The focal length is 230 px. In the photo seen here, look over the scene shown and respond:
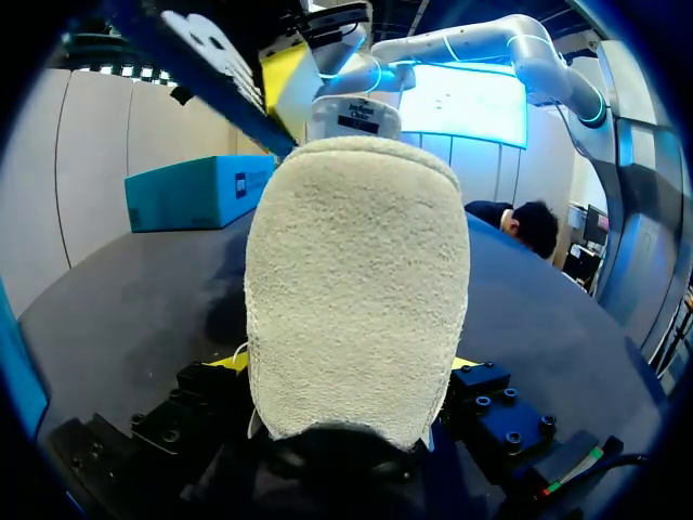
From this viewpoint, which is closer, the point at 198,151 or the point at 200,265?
the point at 200,265

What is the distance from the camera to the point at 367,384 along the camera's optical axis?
0.165 feet

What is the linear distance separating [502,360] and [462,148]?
2229 millimetres

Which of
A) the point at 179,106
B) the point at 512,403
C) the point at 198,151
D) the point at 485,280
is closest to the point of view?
the point at 512,403

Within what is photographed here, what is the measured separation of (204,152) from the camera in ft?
6.564

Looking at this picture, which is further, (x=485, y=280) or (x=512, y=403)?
(x=485, y=280)

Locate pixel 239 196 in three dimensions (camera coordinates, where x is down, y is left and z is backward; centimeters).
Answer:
(-15.2, 23.2, -45.3)

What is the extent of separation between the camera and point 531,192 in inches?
67.43

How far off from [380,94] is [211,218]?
2.099 metres

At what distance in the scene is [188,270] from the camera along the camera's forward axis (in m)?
0.239

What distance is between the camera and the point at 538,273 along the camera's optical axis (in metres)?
0.277

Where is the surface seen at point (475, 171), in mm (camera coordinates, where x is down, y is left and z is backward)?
(-886, -1242, -1784)

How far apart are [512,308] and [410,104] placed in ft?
6.212

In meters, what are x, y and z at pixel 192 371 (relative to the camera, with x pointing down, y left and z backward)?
(0.038, 0.055, -0.063)

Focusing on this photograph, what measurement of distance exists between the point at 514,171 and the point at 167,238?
266.3 cm

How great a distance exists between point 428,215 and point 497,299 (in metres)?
0.225

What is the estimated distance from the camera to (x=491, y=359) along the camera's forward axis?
0.137 m

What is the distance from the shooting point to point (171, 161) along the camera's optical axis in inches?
65.84

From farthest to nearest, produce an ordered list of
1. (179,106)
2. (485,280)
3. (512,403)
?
1. (179,106)
2. (485,280)
3. (512,403)

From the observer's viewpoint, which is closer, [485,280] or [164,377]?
[164,377]

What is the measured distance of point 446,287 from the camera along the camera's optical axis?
0.052 metres

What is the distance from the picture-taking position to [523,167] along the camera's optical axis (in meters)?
1.651

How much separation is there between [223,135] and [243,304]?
286.4cm
